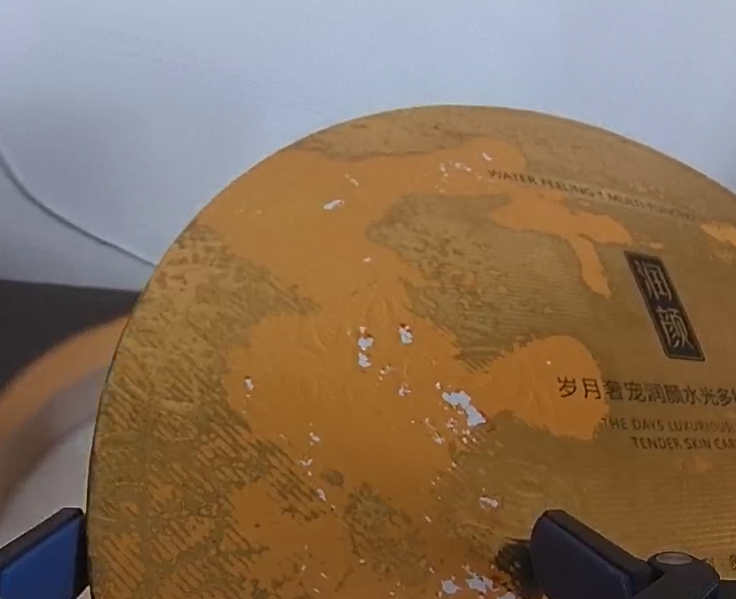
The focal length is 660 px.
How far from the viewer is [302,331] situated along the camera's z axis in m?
0.16

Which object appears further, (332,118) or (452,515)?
(332,118)

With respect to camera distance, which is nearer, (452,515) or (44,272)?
(452,515)

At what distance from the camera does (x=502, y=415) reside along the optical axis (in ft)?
0.53

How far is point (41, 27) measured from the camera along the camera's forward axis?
17.05 inches

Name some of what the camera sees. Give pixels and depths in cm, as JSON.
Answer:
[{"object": "round golden box lid", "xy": [443, 357], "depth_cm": 16.7}]

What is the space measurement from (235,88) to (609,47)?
36.5 cm

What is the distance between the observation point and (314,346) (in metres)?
0.16

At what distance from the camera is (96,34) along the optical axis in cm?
45.2

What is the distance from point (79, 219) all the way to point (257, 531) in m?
0.47

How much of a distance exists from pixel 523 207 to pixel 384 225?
0.174 feet

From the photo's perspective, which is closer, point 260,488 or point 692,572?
point 692,572

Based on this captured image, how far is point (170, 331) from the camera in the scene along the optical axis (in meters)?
0.15

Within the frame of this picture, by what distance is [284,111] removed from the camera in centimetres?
53.8

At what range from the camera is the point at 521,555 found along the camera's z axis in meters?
0.14

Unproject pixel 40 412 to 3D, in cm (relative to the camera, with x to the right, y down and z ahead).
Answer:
(-17.6, 5.8, 32.2)

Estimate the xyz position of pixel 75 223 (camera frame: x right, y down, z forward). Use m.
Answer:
(-0.245, -0.069, 0.522)

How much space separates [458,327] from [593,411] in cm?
4.4
